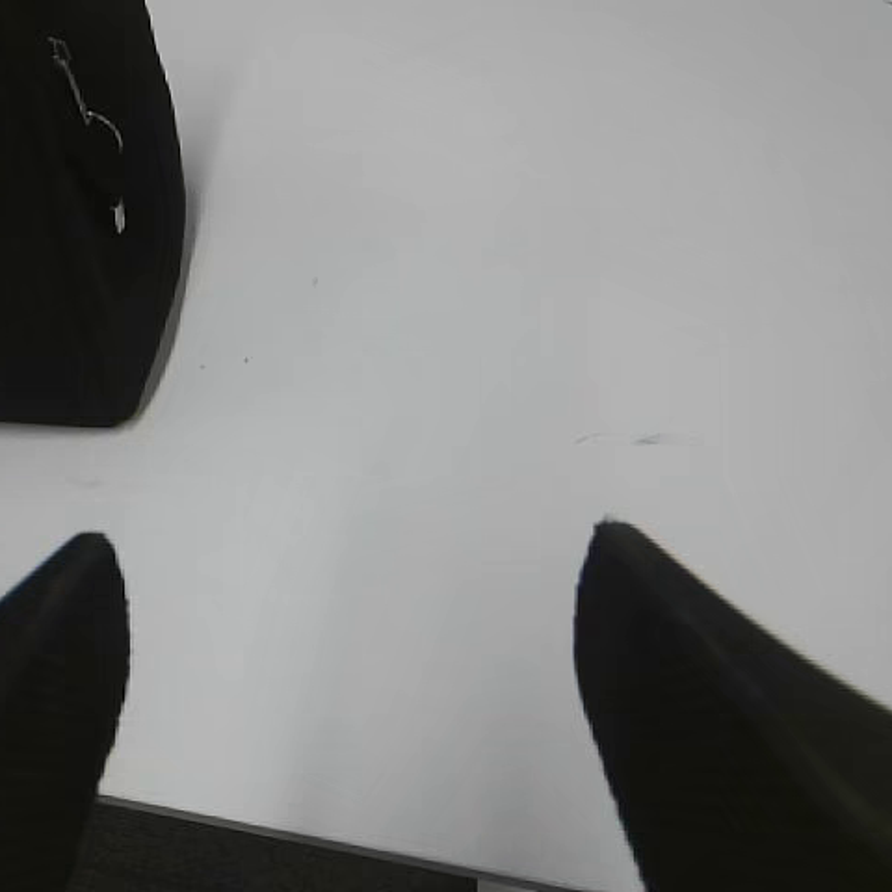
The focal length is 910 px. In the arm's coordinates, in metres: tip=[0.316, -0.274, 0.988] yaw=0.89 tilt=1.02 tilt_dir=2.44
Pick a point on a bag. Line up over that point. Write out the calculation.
Bag: at (21, 147)
Going straight down, the gripper lands at: (330, 862)
Gap right in the image ≈ -0.100 m
Gap up in the image ≈ 0.185 m
Image right, in the arm's axes = (cos(yaw), sin(yaw)) = (cos(0.89), sin(0.89)) = (0.629, 0.777)
Image up, in the arm's axes = (-sin(yaw), cos(yaw)) = (-0.777, 0.629)
Move = gap right × image right + gap up × image up = -0.100 × (0.629, 0.777) + 0.185 × (-0.777, 0.629) = (-0.207, 0.039) m
New position = tip + move = (0.316, -0.274) + (-0.207, 0.039) = (0.109, -0.235) m
Length of the move = √((-0.207)² + 0.039²) = 0.211 m
Lined up before the move (within 0.02 m)? 0.211 ≥ 0.02, so no
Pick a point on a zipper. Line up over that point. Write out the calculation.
Zipper: at (62, 56)
Going straight down, the gripper lands at: (330, 862)
Gap right in the image ≈ -0.091 m
Gap up in the image ≈ 0.220 m
Image right, in the arm's axes = (cos(yaw), sin(yaw)) = (cos(0.89), sin(0.89)) = (0.629, 0.777)
Image up, in the arm's axes = (-sin(yaw), cos(yaw)) = (-0.777, 0.629)
Move = gap right × image right + gap up × image up = -0.091 × (0.629, 0.777) + 0.220 × (-0.777, 0.629) = (-0.228, 0.068) m
New position = tip + move = (0.316, -0.274) + (-0.228, 0.068) = (0.088, -0.206) m
Length of the move = √((-0.228)² + 0.068²) = 0.238 m
Lined up before the move (within 0.02 m)? 0.238 ≥ 0.02, so no
